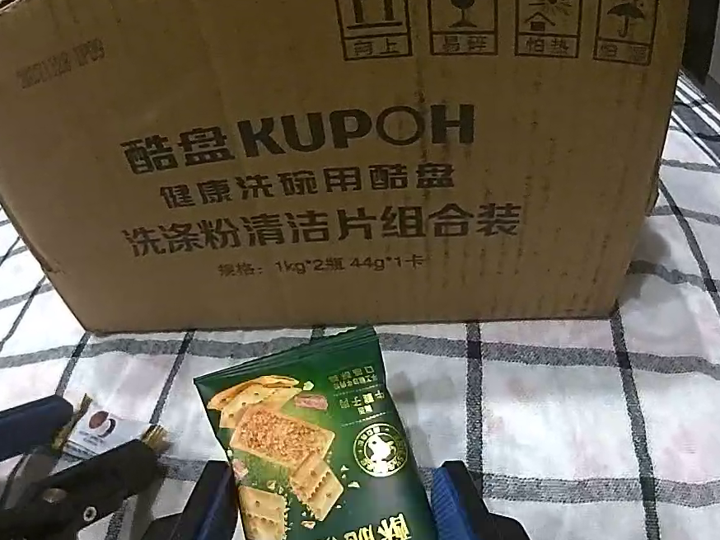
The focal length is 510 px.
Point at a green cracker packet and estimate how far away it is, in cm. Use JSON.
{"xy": [329, 488], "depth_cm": 11.5}
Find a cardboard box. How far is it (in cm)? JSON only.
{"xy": [379, 105], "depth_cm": 12.3}
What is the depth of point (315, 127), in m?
0.130
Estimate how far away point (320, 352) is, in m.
0.140
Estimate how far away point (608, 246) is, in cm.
15.3
